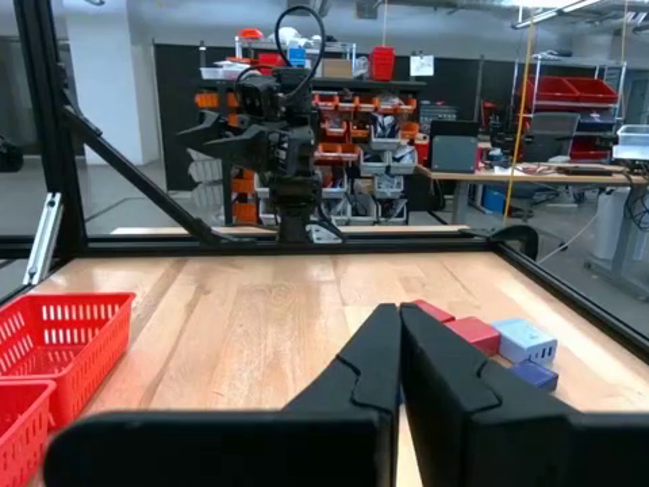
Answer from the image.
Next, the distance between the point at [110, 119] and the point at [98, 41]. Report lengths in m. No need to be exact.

0.78 m.

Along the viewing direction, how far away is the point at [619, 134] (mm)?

2412 mm.

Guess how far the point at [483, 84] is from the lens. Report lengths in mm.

4654 mm.

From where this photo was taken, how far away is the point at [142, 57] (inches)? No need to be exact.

181 in.

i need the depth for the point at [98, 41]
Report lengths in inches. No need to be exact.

183 in.

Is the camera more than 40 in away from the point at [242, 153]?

No.

